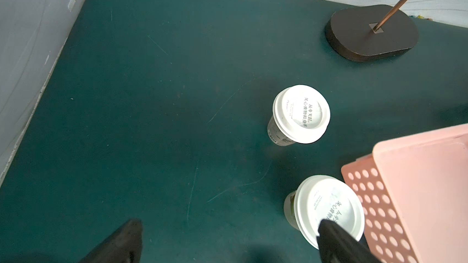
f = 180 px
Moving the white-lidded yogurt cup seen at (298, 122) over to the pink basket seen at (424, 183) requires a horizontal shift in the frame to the right.
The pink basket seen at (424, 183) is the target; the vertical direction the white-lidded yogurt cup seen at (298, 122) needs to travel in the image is down.
